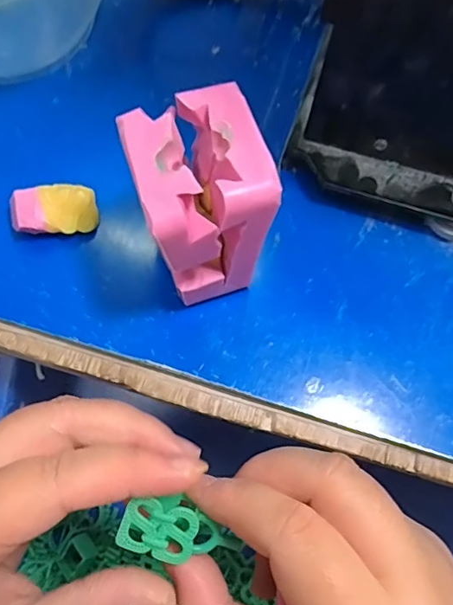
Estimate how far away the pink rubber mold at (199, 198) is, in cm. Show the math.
Endpoints: (176, 92), (242, 289)
Physical size ≈ 7.7 cm
Apparent size = √((242 − 176)² + (289 − 92)²) = 208 px
Focal length ≈ 500 px
Distance from the camera = focal length × physical size / apparent size = 500 × 7.7 / 208 = 18.5 cm
